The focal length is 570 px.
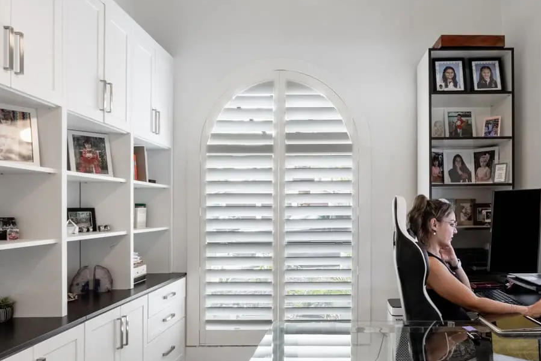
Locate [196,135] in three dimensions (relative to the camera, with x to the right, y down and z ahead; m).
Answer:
(-0.61, -0.37, 4.66)

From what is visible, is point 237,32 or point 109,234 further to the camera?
point 237,32

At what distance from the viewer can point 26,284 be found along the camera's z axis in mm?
2713

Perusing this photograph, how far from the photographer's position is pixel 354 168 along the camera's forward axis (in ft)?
15.1

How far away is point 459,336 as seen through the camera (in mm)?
2057

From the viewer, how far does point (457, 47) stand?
4.04 meters

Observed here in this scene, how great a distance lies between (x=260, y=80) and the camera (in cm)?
466

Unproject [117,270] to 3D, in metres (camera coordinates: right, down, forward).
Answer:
(-0.99, 0.58, 3.62)

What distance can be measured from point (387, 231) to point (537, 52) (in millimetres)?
1692

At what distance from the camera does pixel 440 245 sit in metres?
3.14

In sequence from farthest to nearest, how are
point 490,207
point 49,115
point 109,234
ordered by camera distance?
point 490,207 > point 109,234 > point 49,115

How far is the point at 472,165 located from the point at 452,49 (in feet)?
2.91

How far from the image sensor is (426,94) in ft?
13.9

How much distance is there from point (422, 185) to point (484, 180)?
0.44 metres

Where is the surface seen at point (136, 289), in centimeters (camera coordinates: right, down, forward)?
(-87, 71, 368)

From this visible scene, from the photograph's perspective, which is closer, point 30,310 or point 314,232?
point 30,310

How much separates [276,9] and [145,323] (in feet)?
8.89

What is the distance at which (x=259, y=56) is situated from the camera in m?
4.68

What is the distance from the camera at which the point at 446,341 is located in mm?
1995

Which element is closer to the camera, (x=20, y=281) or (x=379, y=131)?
(x=20, y=281)

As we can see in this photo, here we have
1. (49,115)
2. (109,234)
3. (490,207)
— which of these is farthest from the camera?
(490,207)

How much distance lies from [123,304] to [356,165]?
223 centimetres

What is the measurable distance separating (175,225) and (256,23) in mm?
1799
